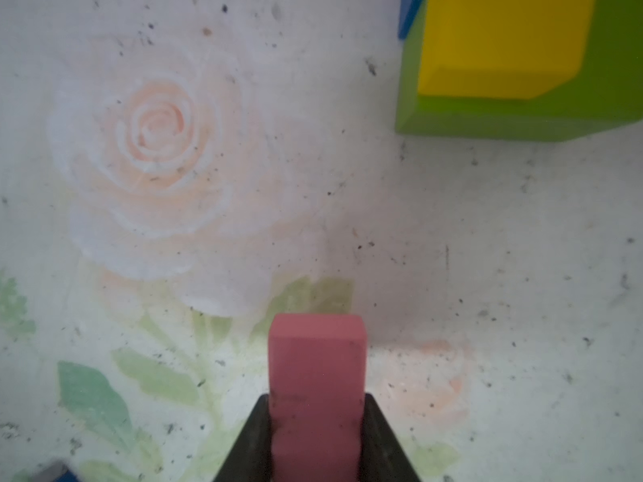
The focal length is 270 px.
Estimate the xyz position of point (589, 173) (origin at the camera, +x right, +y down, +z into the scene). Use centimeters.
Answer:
(10.0, -2.3, 10.4)

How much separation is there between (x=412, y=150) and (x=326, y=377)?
0.271ft

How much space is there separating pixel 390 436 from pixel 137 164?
13.1 centimetres

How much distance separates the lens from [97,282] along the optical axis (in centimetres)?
12.2

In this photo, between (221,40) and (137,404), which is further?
(137,404)

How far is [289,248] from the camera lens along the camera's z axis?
0.114m

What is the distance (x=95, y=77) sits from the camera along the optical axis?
0.359 ft

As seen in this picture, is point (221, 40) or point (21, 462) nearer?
point (221, 40)

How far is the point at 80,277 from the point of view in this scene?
12.2 centimetres

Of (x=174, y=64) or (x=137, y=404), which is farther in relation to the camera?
(x=137, y=404)

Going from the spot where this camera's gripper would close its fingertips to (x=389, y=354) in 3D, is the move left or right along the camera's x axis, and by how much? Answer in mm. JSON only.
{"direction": "right", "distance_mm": 33}

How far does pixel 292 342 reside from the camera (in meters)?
0.076

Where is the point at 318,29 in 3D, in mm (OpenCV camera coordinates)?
(-1, -72, 103)

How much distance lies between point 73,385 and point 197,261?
3.67 inches

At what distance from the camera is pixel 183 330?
12.2 centimetres

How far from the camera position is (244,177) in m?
0.111

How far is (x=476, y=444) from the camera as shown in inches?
4.79

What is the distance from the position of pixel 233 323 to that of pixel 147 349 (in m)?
0.045

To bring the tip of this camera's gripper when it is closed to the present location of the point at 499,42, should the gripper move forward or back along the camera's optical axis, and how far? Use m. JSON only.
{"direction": "back", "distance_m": 0.032}

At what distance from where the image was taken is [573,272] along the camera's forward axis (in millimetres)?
109

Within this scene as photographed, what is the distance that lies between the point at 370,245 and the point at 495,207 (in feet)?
0.164

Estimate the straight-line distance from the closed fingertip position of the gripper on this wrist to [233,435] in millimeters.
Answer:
65

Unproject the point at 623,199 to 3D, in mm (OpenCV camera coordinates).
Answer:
(113, -14, 105)

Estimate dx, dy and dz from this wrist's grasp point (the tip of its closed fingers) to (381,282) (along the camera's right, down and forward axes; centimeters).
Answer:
(2.8, -3.8, 2.2)
